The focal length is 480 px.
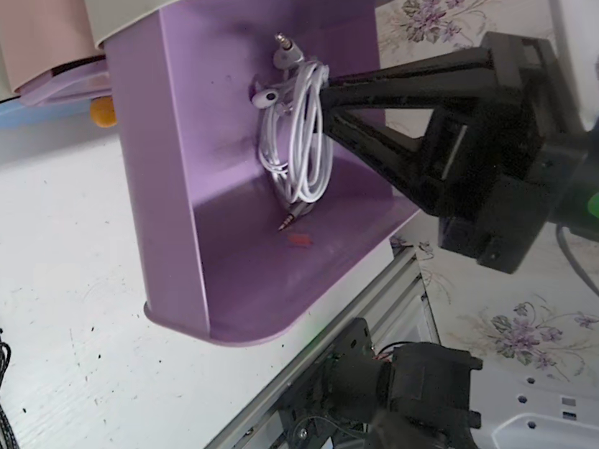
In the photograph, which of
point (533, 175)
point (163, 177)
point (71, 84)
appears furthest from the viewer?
point (533, 175)

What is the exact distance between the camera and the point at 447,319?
35.73 inches

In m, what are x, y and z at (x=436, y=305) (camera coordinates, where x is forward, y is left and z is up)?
(0.906, -0.196, -0.115)

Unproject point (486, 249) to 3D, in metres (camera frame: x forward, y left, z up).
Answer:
(0.258, -0.076, -0.008)

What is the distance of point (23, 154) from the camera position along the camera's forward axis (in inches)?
12.08

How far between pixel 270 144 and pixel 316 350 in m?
0.361

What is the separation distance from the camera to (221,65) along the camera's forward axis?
0.855 feet

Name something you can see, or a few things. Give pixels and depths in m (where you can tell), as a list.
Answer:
- wired earphones [298,141]: 0.297 m
- orange knob [104,110]

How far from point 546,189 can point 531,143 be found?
0.018 m

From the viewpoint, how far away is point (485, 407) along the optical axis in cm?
51.5

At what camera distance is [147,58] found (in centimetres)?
17.0

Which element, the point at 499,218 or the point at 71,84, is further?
the point at 499,218

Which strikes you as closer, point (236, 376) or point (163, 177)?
point (163, 177)

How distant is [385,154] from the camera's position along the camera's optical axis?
0.908 ft

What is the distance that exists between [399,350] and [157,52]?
46.5 cm

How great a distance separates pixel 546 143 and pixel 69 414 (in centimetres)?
31.4

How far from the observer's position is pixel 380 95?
0.277m

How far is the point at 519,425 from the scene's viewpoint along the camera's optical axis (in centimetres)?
50.3
